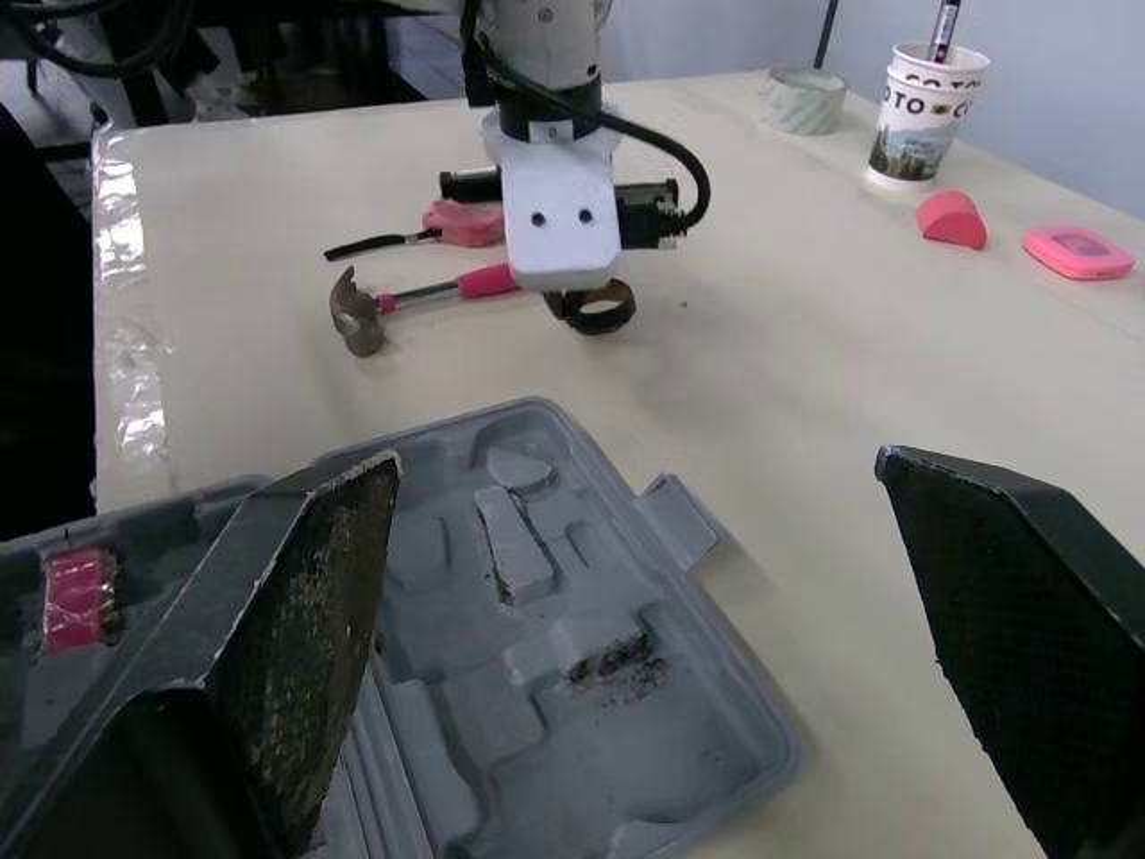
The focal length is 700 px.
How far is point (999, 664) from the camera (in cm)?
7.4
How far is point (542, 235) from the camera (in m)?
0.278
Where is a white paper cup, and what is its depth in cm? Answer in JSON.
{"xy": [927, 122], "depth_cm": 53.3}
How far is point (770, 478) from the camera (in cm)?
32.6
